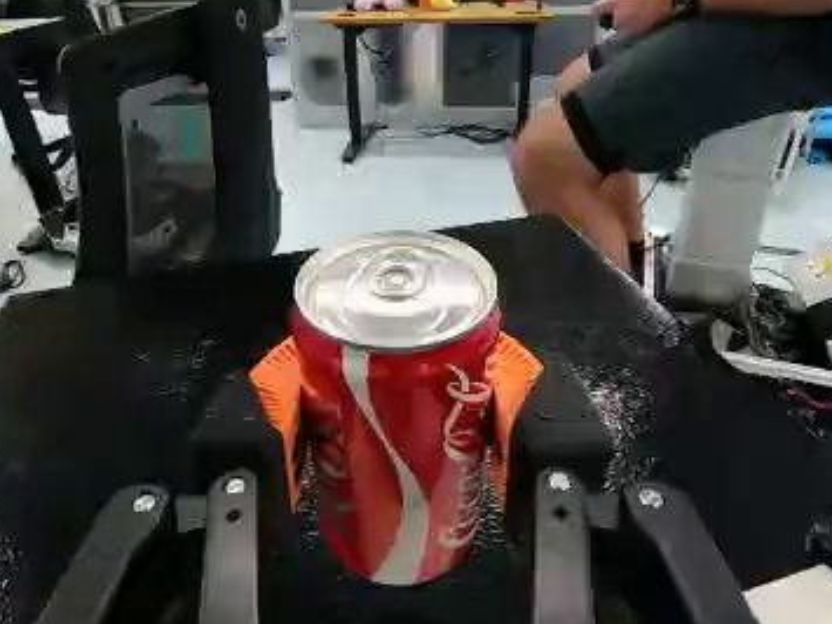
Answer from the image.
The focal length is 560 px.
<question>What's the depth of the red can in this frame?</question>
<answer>Approx. 0.143 m</answer>
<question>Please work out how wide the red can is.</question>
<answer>Approx. 0.049 m</answer>
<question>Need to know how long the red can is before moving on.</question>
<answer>Approx. 0.109 m</answer>
